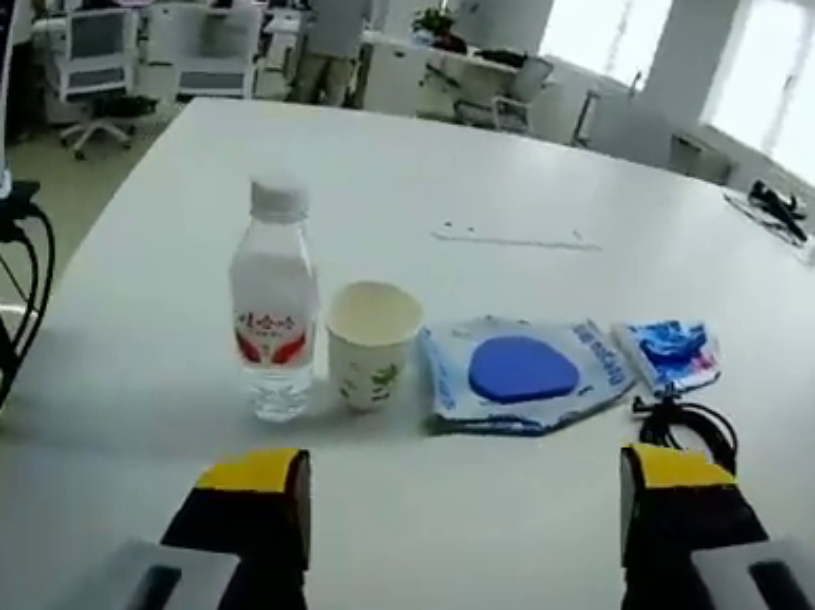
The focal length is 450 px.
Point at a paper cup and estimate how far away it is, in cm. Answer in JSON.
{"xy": [374, 342], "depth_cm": 28.6}
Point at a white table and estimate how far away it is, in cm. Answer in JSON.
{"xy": [474, 207], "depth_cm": 70.2}
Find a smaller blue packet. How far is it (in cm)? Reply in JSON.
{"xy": [670, 353], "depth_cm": 45.7}
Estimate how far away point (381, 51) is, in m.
2.93
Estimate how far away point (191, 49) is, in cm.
195.2
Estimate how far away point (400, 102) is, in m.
3.19
